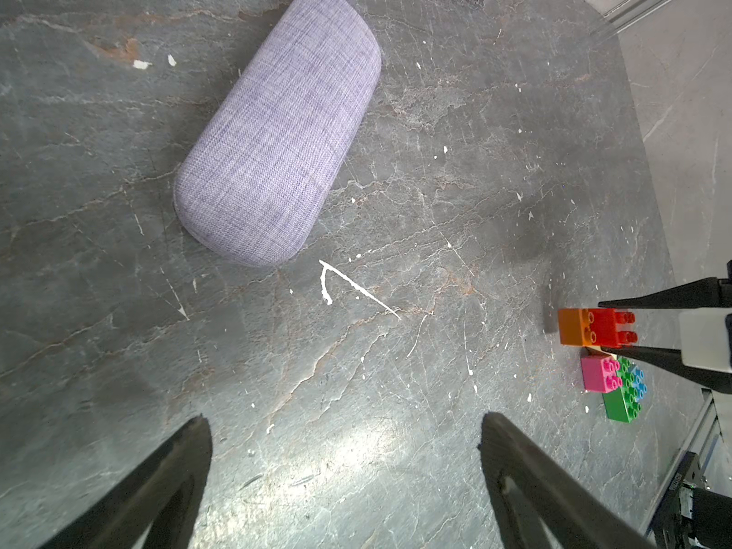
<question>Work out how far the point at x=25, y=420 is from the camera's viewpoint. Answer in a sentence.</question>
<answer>It's 10.3 centimeters away.</answer>
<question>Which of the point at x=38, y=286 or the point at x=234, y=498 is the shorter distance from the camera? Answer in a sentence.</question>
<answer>The point at x=38, y=286 is in front.</answer>
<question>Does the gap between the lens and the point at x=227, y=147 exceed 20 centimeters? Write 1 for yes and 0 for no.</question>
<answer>0</answer>
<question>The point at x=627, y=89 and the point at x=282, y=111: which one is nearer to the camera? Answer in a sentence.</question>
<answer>It's the point at x=282, y=111.</answer>
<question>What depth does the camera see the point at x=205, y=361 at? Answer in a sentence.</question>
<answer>It's roughly 13.9 centimeters from the lens.</answer>
